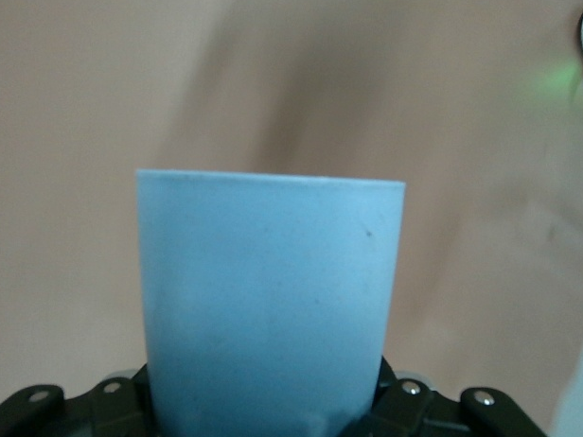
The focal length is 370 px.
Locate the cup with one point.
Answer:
(269, 302)

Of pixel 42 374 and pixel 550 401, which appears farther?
pixel 550 401

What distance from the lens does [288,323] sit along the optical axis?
0.282 feet

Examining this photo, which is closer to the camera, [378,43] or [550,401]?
[378,43]

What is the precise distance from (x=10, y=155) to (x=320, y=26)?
43.1cm

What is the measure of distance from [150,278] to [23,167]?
0.45m

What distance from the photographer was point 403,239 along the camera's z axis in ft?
1.84

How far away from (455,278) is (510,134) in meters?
0.26

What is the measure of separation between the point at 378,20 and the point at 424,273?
392mm

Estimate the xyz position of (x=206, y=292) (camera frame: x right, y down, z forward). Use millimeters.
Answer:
(-19, 17, 84)

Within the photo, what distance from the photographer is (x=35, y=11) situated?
434mm

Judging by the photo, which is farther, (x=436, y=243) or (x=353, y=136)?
(x=436, y=243)

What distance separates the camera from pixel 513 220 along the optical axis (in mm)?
613

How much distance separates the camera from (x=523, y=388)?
626mm

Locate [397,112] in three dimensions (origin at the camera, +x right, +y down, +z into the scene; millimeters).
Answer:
(162, -162, 555)

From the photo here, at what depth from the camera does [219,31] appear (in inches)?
19.18

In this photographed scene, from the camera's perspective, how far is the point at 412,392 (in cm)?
10.8

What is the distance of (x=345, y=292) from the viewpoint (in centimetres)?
8.9
